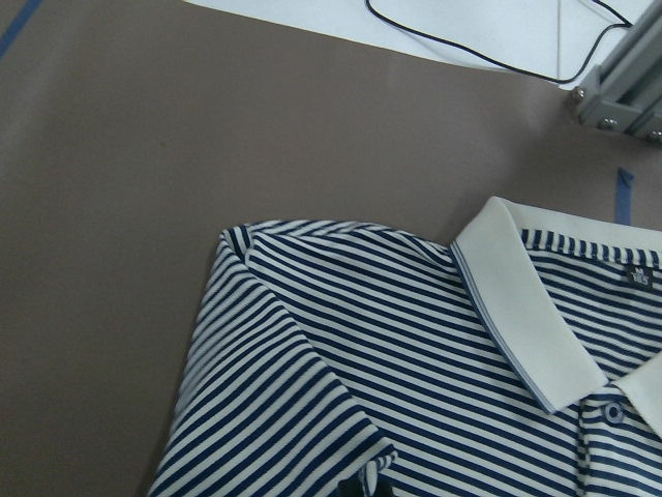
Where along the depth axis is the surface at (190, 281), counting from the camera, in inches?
roughly 9.8in
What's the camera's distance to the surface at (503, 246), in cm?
roughly 26.1cm
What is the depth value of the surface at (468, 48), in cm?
roughly 48.5cm
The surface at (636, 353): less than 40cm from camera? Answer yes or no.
yes
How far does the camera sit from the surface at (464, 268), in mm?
roughly 258mm
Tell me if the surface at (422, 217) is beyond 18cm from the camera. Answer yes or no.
yes
